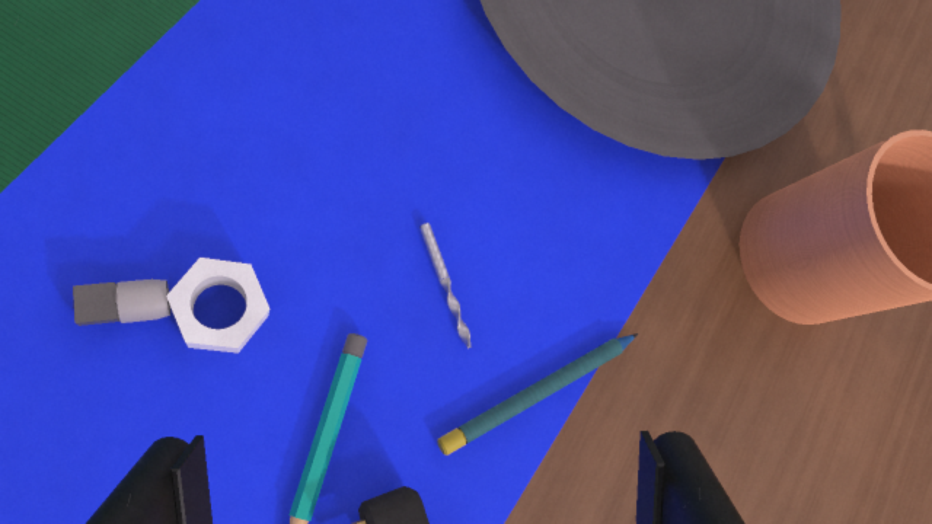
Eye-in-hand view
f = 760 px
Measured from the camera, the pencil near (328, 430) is 35.0 cm away.
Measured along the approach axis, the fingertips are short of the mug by 22.1 cm.
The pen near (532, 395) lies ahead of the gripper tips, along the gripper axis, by 21.0 cm.
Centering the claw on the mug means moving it 19.2 cm to the right and 0.2 cm up.
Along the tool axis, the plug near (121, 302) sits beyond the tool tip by 17.3 cm.
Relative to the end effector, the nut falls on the left.
